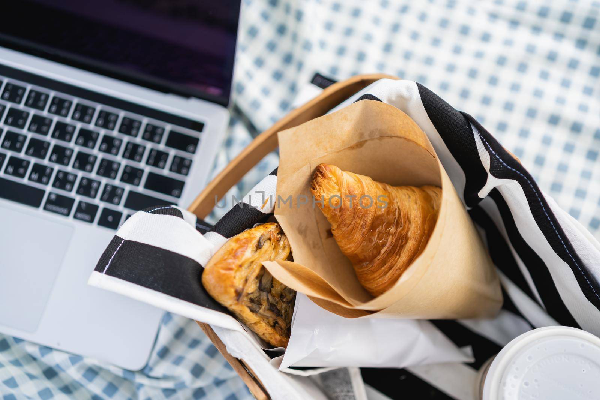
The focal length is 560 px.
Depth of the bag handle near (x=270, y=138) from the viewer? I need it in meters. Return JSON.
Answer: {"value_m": 0.470}
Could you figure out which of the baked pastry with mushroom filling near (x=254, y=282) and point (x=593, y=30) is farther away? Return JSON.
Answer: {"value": "point (x=593, y=30)"}
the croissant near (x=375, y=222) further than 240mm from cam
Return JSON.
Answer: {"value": true}
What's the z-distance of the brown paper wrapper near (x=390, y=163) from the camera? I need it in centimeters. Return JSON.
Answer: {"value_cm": 43.5}
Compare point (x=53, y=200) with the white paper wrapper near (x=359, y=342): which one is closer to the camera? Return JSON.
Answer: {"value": "white paper wrapper near (x=359, y=342)"}
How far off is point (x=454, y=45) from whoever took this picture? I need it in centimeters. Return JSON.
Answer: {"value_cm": 58.9}
